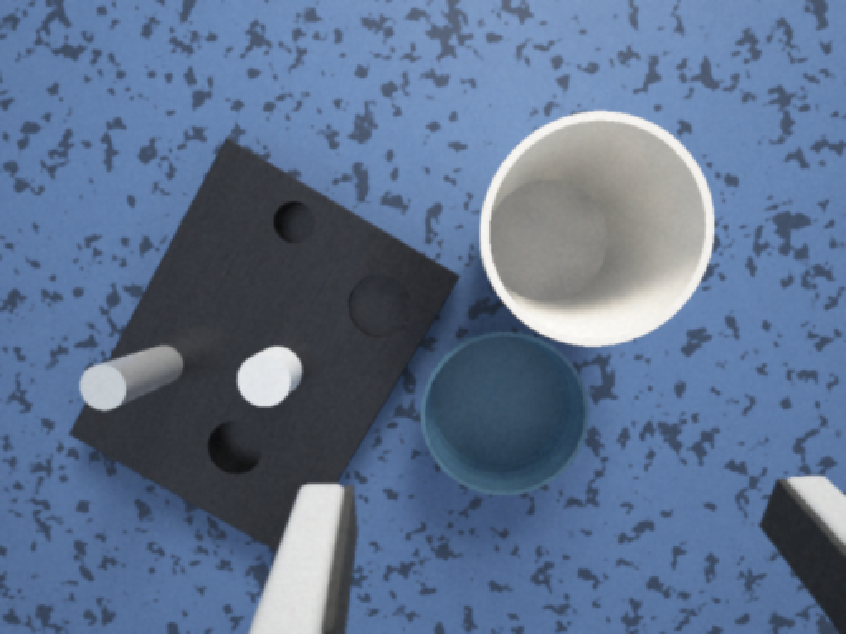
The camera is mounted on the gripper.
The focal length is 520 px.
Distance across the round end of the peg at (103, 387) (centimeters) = 1.5 cm
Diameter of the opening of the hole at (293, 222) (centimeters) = 1.6 cm
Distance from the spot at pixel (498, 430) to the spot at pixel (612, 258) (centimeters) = 8.3 cm
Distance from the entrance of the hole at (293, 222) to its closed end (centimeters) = 1.1 cm
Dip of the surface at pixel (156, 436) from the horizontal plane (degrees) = 0 degrees
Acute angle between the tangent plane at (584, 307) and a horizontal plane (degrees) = 84 degrees
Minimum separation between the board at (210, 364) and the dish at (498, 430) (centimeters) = 1.0 cm
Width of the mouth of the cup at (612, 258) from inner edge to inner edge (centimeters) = 6.1 cm
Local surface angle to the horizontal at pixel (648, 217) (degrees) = 84 degrees
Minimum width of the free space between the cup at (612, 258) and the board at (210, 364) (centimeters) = 1.0 cm
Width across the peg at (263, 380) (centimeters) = 2.0 cm
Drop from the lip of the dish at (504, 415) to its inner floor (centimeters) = 2.1 cm
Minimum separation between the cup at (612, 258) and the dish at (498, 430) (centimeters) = 0.8 cm
